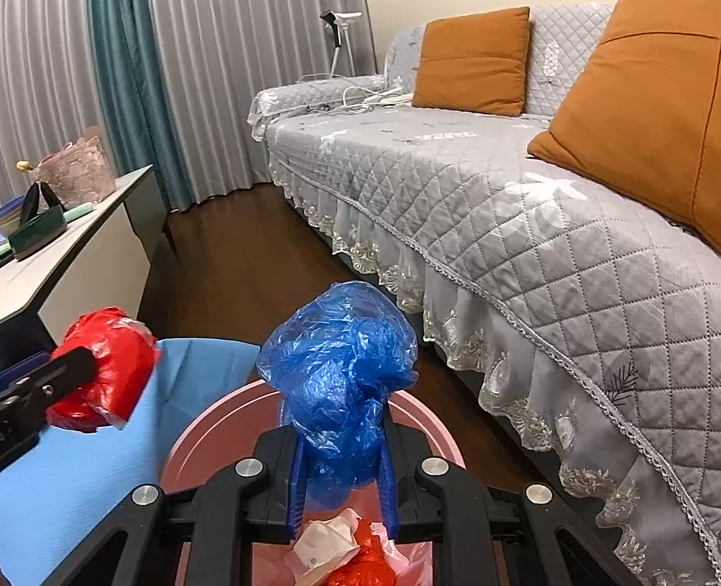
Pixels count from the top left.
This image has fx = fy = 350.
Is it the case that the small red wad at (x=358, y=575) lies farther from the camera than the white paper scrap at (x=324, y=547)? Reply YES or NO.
NO.
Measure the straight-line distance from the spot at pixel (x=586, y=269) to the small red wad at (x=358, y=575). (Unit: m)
0.400 m.
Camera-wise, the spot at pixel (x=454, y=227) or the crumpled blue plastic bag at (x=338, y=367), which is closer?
The crumpled blue plastic bag at (x=338, y=367).
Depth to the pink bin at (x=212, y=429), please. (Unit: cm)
28.3 cm.
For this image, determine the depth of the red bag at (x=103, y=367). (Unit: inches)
5.5 in.
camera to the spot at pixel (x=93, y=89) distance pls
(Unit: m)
1.296 m.
